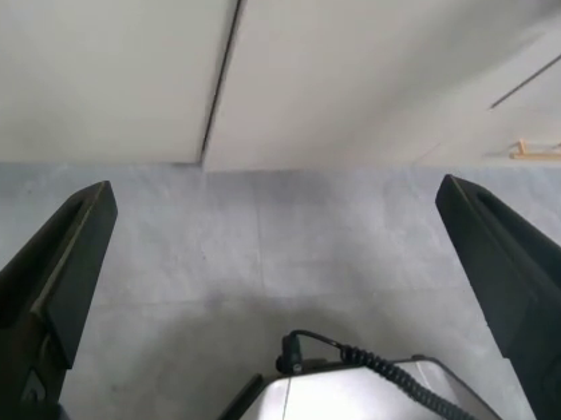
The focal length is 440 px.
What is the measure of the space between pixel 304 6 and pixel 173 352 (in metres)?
0.559

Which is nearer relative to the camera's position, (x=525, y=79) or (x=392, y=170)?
(x=525, y=79)

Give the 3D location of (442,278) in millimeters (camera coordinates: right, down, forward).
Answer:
(324, 140, 900)

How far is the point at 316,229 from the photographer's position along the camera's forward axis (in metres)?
0.858

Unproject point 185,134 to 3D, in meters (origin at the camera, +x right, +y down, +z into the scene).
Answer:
(-0.139, -0.109, 0.621)

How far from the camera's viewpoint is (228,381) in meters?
0.715

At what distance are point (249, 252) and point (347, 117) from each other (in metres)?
0.315

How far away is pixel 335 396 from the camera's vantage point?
0.531m

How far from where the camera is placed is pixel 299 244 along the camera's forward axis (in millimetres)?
838

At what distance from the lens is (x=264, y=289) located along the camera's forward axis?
0.789 meters

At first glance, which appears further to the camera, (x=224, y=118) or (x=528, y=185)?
(x=528, y=185)

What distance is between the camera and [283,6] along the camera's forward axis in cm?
40.6

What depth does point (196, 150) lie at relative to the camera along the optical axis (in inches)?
26.48

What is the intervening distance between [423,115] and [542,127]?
243mm

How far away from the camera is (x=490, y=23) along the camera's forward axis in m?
0.470

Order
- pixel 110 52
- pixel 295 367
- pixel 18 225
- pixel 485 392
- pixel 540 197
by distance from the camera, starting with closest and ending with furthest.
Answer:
pixel 110 52 < pixel 295 367 < pixel 18 225 < pixel 485 392 < pixel 540 197

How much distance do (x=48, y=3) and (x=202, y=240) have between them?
491mm

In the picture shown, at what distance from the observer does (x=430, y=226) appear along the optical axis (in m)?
0.931

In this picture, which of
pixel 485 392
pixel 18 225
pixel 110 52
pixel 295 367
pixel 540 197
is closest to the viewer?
pixel 110 52

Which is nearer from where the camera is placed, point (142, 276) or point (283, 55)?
point (283, 55)

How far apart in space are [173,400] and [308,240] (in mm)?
374

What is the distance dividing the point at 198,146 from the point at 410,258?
1.606 feet

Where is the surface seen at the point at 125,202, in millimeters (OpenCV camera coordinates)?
(-282, -13, 766)
